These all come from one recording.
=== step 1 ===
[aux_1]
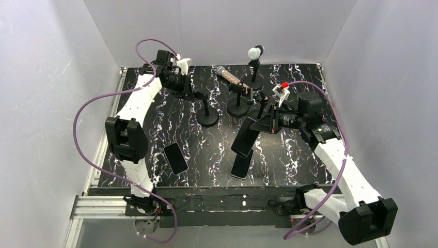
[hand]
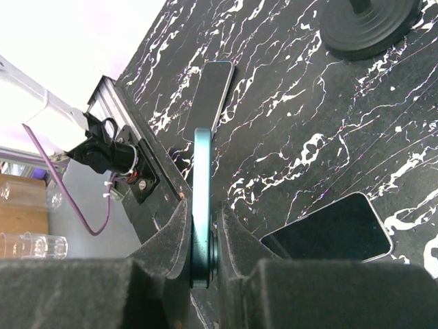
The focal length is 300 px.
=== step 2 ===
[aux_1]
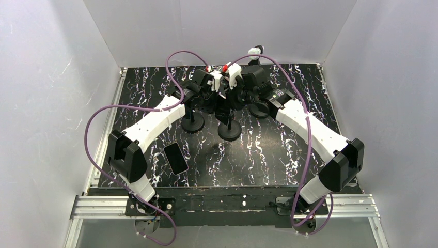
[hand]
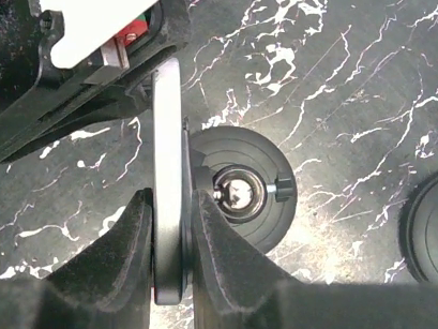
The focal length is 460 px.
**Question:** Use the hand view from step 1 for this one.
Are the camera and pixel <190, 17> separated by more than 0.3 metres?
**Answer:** yep

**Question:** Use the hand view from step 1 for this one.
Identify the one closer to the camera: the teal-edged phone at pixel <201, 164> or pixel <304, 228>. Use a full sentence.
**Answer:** Between the teal-edged phone at pixel <201, 164> and pixel <304, 228>, the one closer to the camera is the teal-edged phone at pixel <201, 164>.

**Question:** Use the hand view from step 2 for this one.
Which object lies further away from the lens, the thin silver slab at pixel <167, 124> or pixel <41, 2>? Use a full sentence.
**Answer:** Of the thin silver slab at pixel <167, 124> and pixel <41, 2>, the more remote from the camera is the thin silver slab at pixel <167, 124>.

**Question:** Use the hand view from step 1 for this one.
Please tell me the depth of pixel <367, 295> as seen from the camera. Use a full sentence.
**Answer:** The z-distance from the camera to pixel <367, 295> is 0.031 metres.

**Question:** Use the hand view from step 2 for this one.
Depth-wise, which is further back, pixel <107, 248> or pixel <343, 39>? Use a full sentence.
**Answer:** Between pixel <343, 39> and pixel <107, 248>, the one that lies farther from the camera is pixel <343, 39>.

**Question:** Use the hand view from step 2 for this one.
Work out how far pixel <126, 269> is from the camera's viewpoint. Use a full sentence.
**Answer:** Pixel <126, 269> is at a depth of 0.084 metres.

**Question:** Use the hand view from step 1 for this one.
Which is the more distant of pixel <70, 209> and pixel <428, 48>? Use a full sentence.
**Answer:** Of pixel <70, 209> and pixel <428, 48>, the more distant from the viewpoint is pixel <70, 209>.

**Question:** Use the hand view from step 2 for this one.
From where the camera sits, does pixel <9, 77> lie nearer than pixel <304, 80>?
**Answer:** yep

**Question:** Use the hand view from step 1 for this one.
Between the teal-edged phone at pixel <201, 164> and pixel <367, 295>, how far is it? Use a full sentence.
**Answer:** Going straight from pixel <367, 295> to the teal-edged phone at pixel <201, 164> covers 0.097 metres.

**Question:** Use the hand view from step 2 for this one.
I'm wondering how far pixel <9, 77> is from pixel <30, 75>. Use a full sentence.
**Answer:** The straight-line distance between pixel <30, 75> and pixel <9, 77> is 0.009 metres.

